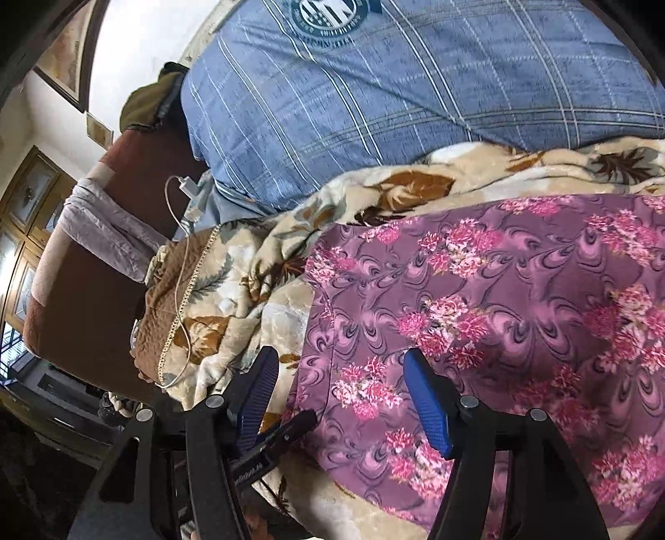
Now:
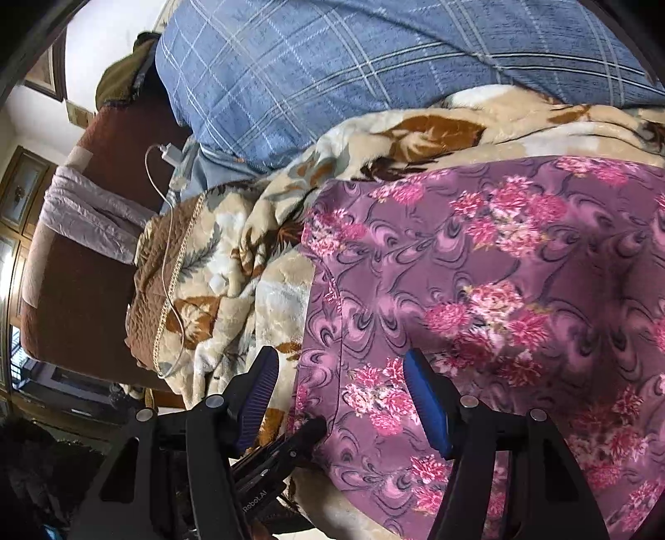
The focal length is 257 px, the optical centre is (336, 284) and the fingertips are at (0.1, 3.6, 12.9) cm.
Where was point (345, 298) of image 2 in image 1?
[337, 314]
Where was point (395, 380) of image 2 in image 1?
[374, 374]
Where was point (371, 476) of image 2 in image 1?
[352, 453]
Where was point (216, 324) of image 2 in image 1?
[223, 340]
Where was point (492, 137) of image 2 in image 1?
[460, 188]
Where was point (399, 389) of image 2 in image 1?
[377, 380]
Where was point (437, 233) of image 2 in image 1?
[407, 264]
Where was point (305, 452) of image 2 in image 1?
[296, 439]
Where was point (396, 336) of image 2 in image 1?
[374, 340]
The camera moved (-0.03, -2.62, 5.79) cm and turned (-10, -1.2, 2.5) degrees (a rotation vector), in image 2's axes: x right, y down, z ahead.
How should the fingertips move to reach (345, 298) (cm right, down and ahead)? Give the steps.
Match in image 1: (337, 314)
Lens distortion: small
With the camera's turn undone = (337, 314) rotated by (10, 1.2, -2.5) degrees = (343, 269)
Shift in y = 269 - 298 = -29 px
Pixels from centre = 269 - 284 = -15 px
Depth = (focal length × move down - pixels from centre × move ahead) / shift = (257 × (-2.62) - (-15) × 5.79) / (-29) = (-673.34 - (-86.85)) / (-29) = -586.49 / (-29) = 20.2 cm
Right of the camera = (x - centre x) × depth / focal length = (345 - 336) × 20.2 / 257 = 0.7 cm
Down from the camera = (y - centre y) × depth / focal length = (298 - 284) × 20.2 / 257 = 1.1 cm
Offset = (right, down, depth) - fingertips = (0.7, 1.1, 20.2) - (0.1, 3.6, 12.9) = (0.6, -2.5, 7.3) cm
If I closed now, would that point be between the fingertips? no
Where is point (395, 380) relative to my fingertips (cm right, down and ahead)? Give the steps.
Match in image 1: (374, 374)
Lens distortion: small
With the camera's turn undone = (374, 374) rotated by (10, 1.2, -2.5) degrees = (381, 325)
Shift in y = 325 - 380 = -55 px
Pixels from centre = 325 - 284 = 41 px
Depth = (focal length × move down - pixels from centre × move ahead) / shift = (257 × (-2.62) - 41 × 5.79) / (-55) = (-673.34 - 237.39) / (-55) = -910.73 / (-55) = 16.6 cm
Right of the camera ≈ 4.1 cm
Down from the camera ≈ 6.6 cm
Offset = (right, down, depth) - fingertips = (4.1, 6.6, 16.6) - (0.1, 3.6, 12.9) = (4.0, 3.0, 3.7) cm
If I closed now, would that point be between the fingertips? no
